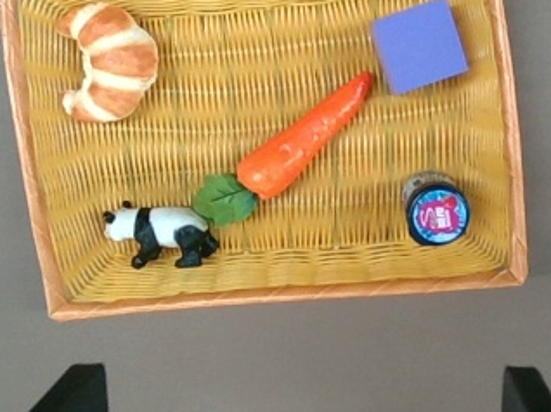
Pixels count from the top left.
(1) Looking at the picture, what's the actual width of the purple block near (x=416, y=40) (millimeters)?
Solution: That'd be about 64 mm.
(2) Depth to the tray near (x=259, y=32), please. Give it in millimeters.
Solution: Roughly 584 mm from the viewpoint.
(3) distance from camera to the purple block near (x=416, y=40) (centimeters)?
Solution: I'd estimate 52.3 cm.
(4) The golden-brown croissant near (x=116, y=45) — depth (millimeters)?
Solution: It's roughly 538 mm from the lens.
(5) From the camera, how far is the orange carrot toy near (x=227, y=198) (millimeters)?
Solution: I'd estimate 562 mm.
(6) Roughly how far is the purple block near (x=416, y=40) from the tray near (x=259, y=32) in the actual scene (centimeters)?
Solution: Roughly 14.5 cm.
